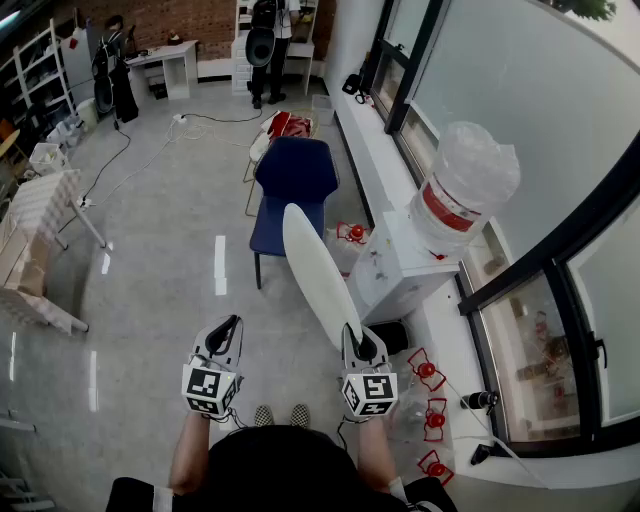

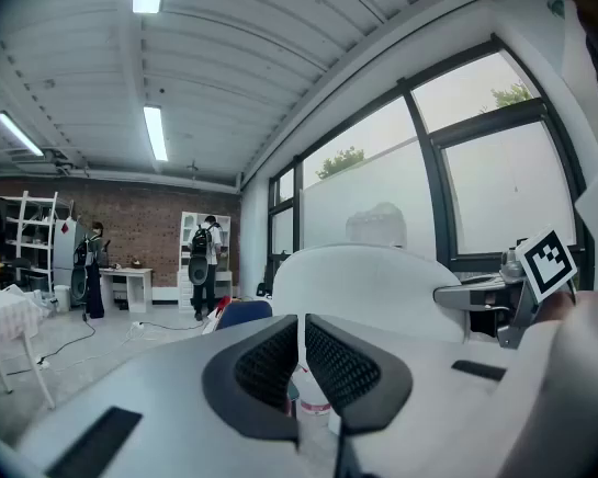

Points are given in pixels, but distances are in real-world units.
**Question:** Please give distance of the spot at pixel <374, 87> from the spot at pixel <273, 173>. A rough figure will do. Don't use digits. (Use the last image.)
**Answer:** Two hundred forty centimetres.

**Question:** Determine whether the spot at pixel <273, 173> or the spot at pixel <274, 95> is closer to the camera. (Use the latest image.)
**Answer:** The spot at pixel <274, 95>.

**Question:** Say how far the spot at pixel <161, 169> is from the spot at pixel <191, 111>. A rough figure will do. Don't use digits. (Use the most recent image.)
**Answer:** Two hundred eight centimetres.

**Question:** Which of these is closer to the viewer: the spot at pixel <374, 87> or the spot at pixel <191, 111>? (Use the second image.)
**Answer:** The spot at pixel <374, 87>.

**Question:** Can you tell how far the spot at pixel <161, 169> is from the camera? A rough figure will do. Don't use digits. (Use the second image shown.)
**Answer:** Two hundred ninety-six centimetres.

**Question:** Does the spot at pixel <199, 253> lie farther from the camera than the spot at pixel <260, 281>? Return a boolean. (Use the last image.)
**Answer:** False

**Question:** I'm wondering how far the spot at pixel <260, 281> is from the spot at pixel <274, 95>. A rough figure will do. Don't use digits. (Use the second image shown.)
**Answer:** Two hundred ninety-eight centimetres.

